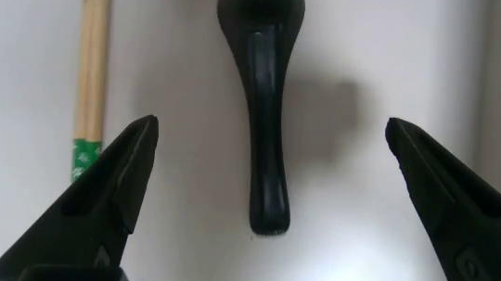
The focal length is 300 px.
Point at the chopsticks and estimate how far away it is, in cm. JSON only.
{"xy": [94, 69], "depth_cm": 16.2}
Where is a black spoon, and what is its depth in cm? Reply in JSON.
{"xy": [264, 106], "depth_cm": 15.5}
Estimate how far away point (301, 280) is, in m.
0.179
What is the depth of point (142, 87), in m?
0.169
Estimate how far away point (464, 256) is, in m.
0.080
